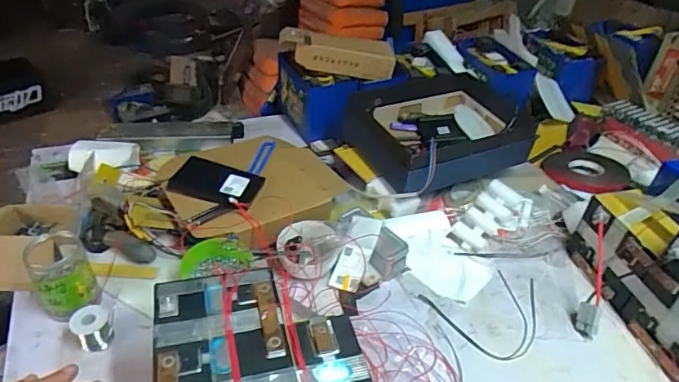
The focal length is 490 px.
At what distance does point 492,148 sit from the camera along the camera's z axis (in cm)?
102.5

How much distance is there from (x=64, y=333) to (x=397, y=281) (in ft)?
1.855

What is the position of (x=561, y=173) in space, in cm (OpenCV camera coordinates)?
(51.8, -4.1, 115.5)

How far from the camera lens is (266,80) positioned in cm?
257.2

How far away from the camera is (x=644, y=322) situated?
823 millimetres

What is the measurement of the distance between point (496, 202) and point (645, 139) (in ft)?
1.646

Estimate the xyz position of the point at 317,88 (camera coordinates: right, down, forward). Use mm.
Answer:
(-51, -242, 1165)

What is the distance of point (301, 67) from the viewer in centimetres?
116.7

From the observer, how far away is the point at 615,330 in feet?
2.752

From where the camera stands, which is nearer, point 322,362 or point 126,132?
point 322,362

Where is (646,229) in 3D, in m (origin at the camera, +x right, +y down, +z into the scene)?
(0.502, 0.063, 0.806)

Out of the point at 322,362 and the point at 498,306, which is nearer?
the point at 322,362

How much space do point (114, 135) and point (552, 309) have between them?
3.434 ft

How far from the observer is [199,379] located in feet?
1.723

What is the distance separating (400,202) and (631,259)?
1.356 ft

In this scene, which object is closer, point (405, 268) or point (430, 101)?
point (405, 268)

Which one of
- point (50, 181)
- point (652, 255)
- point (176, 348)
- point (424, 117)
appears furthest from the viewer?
point (424, 117)

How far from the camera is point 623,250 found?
83.8 centimetres

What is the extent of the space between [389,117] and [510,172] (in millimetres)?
301

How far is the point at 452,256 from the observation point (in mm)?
948

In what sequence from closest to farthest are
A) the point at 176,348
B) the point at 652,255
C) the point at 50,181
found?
the point at 176,348
the point at 652,255
the point at 50,181

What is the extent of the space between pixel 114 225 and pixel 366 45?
68.8 cm

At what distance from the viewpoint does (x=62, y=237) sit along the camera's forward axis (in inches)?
31.80
